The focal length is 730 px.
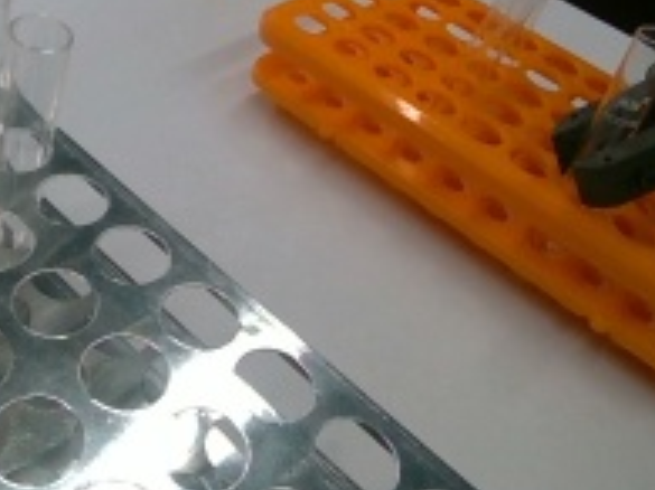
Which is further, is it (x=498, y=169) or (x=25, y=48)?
(x=498, y=169)

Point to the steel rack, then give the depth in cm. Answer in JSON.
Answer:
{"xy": [193, 357], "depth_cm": 15.9}

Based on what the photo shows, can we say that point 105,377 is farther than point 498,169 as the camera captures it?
No

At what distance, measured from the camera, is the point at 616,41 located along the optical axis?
0.51m

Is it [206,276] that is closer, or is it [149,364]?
[149,364]

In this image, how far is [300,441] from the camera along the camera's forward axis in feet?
0.51

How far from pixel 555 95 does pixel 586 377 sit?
0.13 metres

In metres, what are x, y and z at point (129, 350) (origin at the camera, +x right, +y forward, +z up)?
(-0.043, 0.155, -0.023)

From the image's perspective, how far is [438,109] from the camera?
0.32 metres

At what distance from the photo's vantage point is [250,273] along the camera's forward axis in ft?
0.91

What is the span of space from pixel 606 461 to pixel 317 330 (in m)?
0.11

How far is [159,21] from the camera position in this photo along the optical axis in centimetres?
37.5

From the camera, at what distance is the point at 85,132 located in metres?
0.30

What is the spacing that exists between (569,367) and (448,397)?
0.06m

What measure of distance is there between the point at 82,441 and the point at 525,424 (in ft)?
0.59

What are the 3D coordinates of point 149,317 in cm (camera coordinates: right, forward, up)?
(-4.1, 16.2, -1.6)

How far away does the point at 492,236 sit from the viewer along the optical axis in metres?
0.31

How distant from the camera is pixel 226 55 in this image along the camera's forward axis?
37.3 cm
